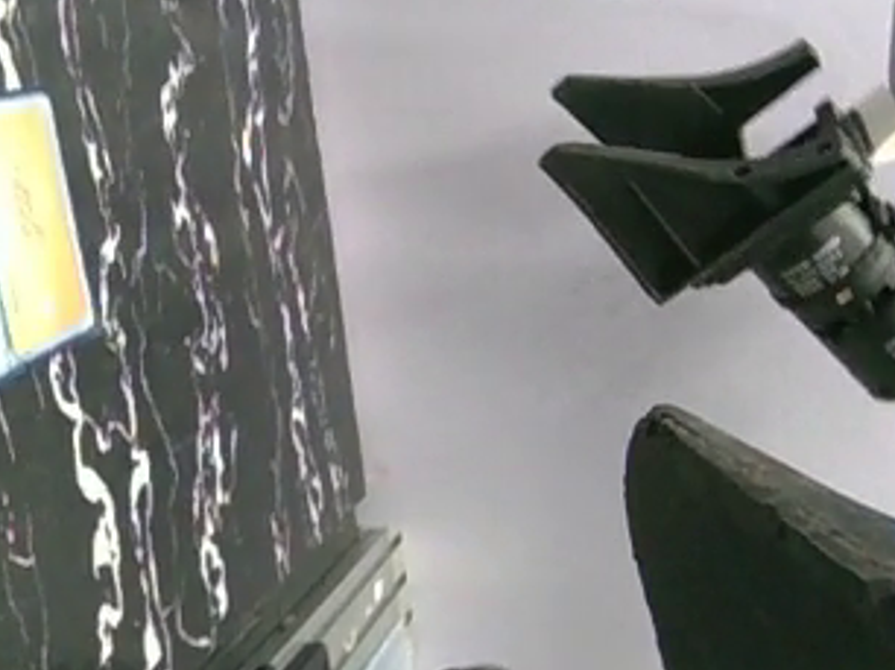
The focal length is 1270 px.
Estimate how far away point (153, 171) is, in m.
0.613
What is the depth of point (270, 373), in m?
0.730
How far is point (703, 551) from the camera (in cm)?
12.3
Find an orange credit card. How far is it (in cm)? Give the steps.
Position in the image: (36, 241)
Edge pixels: (8, 103), (52, 342)
Span in the image = sqrt((52 - 8)^2 + (342 - 103)^2) = 243 px
Actual span ≈ 9.1 cm
Distance from the camera = focal length * actual span / span in the image = 1270 * 9.1 / 243 = 47.6 cm
